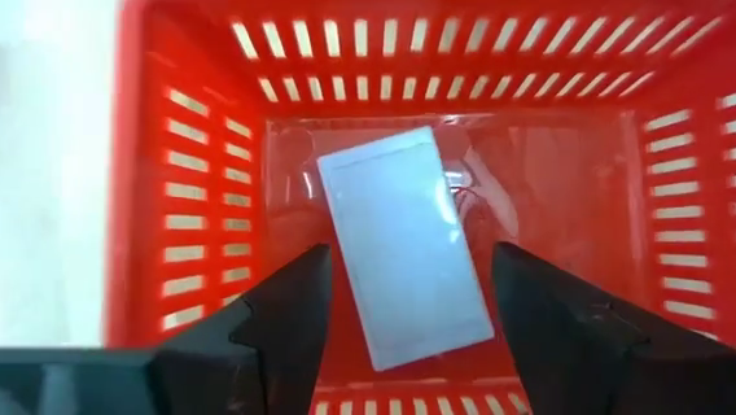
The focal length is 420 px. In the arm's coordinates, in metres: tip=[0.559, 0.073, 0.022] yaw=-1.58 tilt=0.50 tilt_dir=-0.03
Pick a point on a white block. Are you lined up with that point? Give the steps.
White block: pixel (406, 253)
Where the gripper would land: (415, 258)
Offset right in the picture ≈ -0.002 m
Offset up in the picture ≈ 0.001 m
Picture right, in the arm's axes = (cos(yaw), sin(yaw)) = (cos(-1.58), sin(-1.58)) = (-0.009, -1.000)
Picture up, in the arm's axes = (-sin(yaw), cos(yaw)) = (1.000, -0.009)
Move = offset right × picture right + offset up × picture up = -0.002 × (-0.009, -1.000) + 0.001 × (1.000, -0.009) = (0.001, 0.002) m
Goal = tip + move = (0.559, 0.073) + (0.001, 0.002) = (0.560, 0.075) m
Length of the move = √(0.001² + 0.002²) = 0.002 m
Lined up (within 0.02 m)? 0.002 < 0.02, so yes
